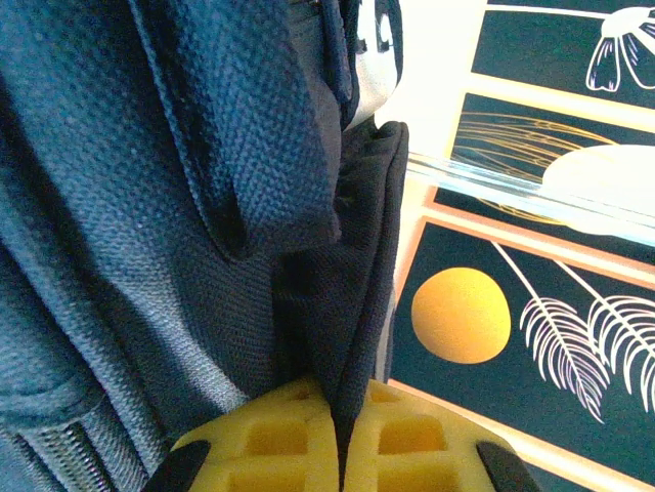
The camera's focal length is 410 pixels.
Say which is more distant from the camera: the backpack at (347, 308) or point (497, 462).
The backpack at (347, 308), I'd say.
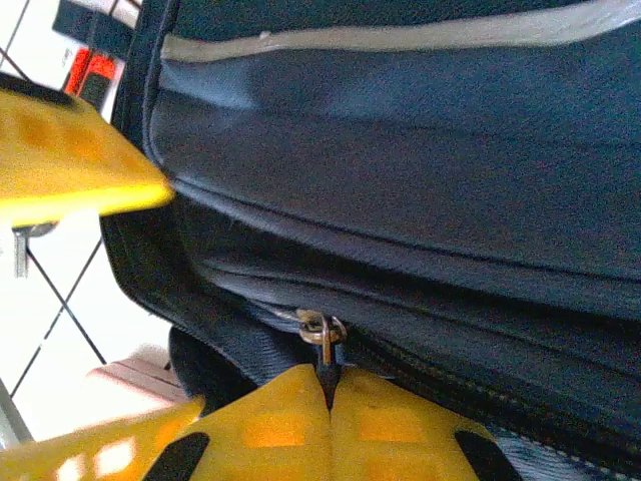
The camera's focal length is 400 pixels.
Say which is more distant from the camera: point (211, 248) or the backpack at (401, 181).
Point (211, 248), I'd say.
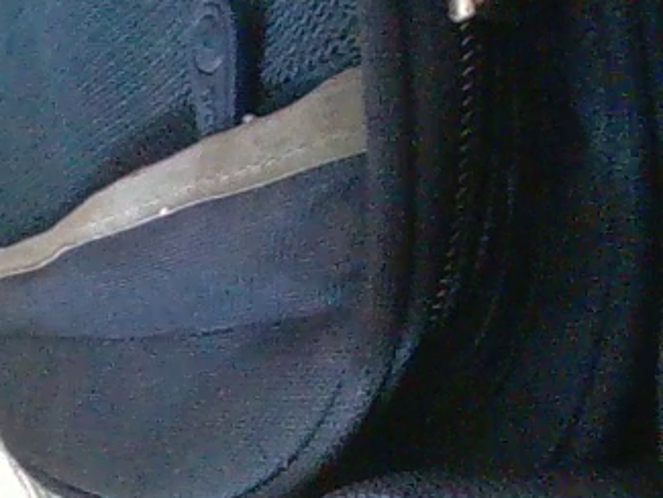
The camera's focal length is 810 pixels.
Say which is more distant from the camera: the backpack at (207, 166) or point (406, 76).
The backpack at (207, 166), I'd say.
